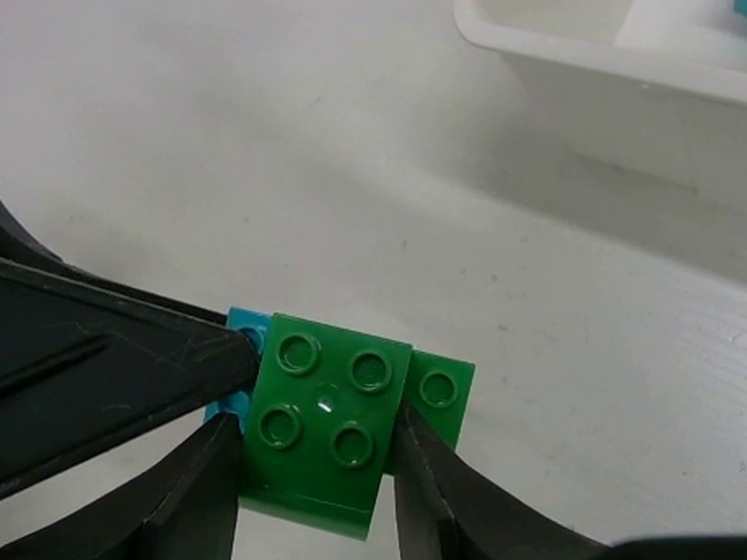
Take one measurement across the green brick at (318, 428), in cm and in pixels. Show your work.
True span ≈ 4.2 cm
Endpoints: (296, 520), (344, 329)
Apparent span = √((344 - 296)² + (520 - 329)²) = 197 px
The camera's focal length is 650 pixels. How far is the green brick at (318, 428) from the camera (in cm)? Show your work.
Distance from the camera = focal length · true span / apparent span = 650 · 4.2 / 197 = 13.9 cm
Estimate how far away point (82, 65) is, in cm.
41.9
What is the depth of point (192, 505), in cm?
9.6
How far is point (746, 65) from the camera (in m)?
0.221
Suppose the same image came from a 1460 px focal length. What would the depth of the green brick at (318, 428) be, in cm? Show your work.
Distance from the camera = focal length · true span / apparent span = 1460 · 4.2 / 197 = 31.1 cm
